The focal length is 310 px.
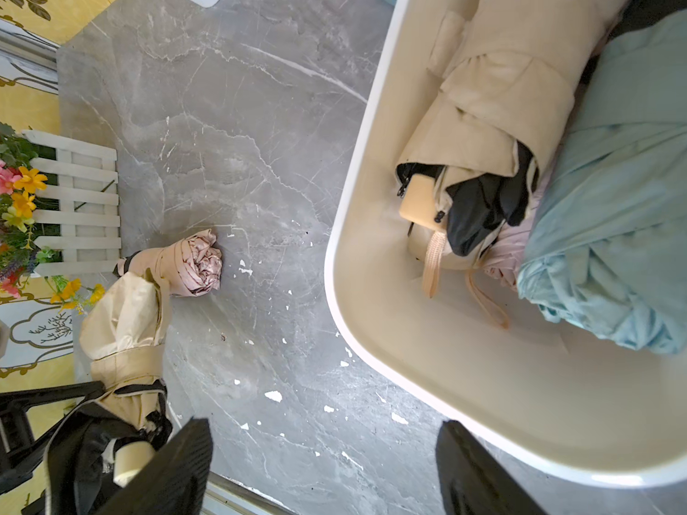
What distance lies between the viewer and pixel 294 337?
36.1 cm

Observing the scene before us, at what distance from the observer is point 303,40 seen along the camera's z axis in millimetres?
347

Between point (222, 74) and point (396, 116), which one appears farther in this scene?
point (222, 74)

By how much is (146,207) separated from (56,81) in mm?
470

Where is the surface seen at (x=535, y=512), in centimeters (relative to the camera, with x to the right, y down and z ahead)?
(3.8, 4.8, 6.6)

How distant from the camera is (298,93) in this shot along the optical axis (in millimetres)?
351

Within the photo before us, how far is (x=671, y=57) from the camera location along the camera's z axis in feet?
0.466

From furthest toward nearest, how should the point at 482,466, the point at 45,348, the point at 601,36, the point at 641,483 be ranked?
1. the point at 45,348
2. the point at 601,36
3. the point at 641,483
4. the point at 482,466

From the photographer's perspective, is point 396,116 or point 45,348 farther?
point 45,348

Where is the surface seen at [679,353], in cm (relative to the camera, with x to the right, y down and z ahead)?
(13.5, 3.6, 13.8)

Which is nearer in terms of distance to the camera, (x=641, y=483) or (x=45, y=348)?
(x=641, y=483)

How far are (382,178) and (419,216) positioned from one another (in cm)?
3.3

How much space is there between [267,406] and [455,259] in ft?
0.953

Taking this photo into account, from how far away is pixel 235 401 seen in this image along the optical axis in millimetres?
408

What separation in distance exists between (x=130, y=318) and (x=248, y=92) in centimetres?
28.5

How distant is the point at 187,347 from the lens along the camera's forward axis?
1.480 ft

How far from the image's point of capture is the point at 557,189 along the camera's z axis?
0.542ft

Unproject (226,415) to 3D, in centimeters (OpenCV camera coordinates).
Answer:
(-16.4, 20.6, 41.7)

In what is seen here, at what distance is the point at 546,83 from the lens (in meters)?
0.154

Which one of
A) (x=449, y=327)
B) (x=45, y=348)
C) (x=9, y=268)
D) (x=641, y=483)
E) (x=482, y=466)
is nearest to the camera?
(x=482, y=466)

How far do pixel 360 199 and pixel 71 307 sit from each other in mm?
552

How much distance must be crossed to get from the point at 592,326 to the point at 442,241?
88 millimetres

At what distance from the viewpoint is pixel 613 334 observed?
0.147 meters
